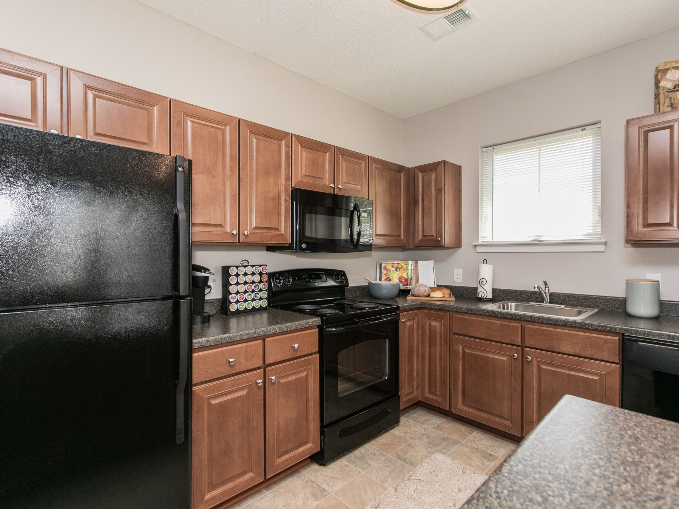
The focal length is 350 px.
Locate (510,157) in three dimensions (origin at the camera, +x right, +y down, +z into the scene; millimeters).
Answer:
(1459, -832, 2972)

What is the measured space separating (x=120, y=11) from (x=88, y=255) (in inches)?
61.7

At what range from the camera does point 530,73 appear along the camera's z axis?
109 inches

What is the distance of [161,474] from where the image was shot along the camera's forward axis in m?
1.43

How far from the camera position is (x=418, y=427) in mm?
2592

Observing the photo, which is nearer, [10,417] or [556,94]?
[10,417]

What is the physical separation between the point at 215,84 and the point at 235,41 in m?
0.34

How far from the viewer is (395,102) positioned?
10.9 feet

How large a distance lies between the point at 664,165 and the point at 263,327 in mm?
2442

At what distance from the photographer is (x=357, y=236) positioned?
8.88ft

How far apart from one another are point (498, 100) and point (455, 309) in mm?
1854

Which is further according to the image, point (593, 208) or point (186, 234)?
point (593, 208)

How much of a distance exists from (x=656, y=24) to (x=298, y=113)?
2.42m

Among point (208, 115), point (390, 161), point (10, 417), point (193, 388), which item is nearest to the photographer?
point (10, 417)

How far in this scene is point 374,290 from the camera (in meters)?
2.99

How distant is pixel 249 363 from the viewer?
1787mm

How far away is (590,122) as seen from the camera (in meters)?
2.53

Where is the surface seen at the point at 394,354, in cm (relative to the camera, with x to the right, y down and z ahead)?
(40, 73, 253)

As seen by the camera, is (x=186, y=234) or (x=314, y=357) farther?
(x=314, y=357)

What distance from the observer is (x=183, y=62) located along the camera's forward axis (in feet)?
7.23

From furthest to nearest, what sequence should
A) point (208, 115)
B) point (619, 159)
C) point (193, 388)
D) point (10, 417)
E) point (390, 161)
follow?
point (390, 161)
point (619, 159)
point (208, 115)
point (193, 388)
point (10, 417)

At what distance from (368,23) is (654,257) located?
237 centimetres

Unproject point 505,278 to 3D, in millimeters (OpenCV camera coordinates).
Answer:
(1395, 197, 2930)
